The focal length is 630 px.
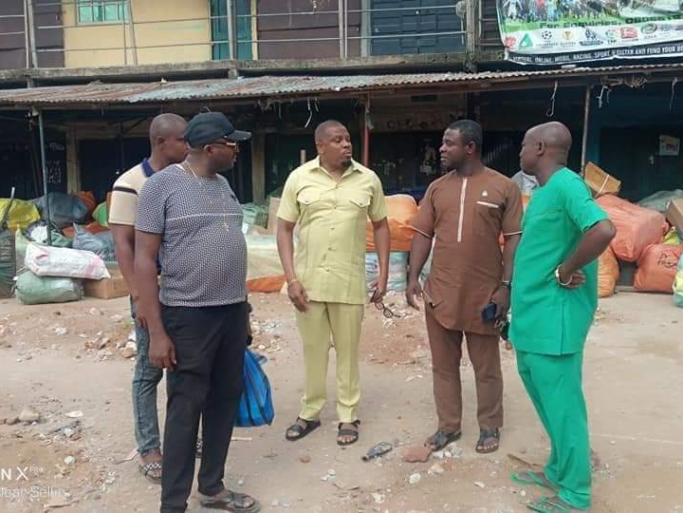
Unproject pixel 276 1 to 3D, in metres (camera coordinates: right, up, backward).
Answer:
(-1.26, 4.97, -12.43)

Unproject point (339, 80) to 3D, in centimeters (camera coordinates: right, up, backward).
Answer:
(-3, 266, -960)

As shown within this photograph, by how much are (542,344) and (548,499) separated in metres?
0.70

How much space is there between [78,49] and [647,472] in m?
13.3

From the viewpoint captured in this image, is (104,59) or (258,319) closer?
(258,319)

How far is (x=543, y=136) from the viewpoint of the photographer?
2608 mm

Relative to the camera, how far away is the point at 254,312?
6.77m

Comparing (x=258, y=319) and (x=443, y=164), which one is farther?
(x=258, y=319)

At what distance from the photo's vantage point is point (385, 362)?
4928 millimetres

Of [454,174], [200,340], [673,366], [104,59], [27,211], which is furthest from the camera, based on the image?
[104,59]

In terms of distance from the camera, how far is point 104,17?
526 inches

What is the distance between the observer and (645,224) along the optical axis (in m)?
7.38

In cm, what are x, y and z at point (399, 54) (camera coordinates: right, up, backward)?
(107, 370, -1161)

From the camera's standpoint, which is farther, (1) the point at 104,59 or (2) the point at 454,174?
(1) the point at 104,59

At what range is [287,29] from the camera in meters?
12.4

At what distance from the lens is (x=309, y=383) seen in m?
3.55

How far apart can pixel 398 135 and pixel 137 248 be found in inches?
370

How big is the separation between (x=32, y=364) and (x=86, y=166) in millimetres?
9251

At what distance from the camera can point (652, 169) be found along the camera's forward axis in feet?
33.8

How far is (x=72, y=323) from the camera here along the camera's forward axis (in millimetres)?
6244

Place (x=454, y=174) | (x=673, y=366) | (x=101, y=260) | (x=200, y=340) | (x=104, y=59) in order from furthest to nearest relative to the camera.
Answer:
(x=104, y=59), (x=101, y=260), (x=673, y=366), (x=454, y=174), (x=200, y=340)

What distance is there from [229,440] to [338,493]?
0.57 metres

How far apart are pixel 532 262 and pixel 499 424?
1097 millimetres
